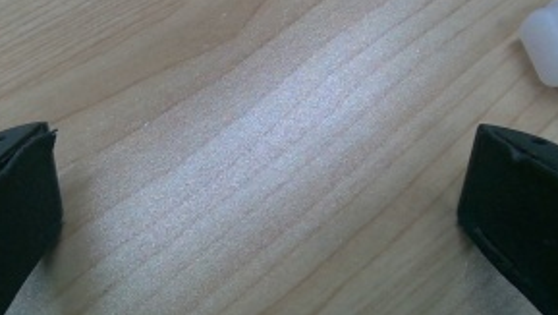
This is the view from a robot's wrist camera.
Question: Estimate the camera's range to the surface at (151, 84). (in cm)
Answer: 10.7 centimetres

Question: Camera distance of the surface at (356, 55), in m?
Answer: 0.117 metres

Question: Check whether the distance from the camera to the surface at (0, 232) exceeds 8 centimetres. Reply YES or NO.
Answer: NO

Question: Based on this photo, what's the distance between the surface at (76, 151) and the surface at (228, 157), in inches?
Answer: 1.5 inches

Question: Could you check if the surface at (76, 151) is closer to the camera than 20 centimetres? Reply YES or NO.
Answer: YES

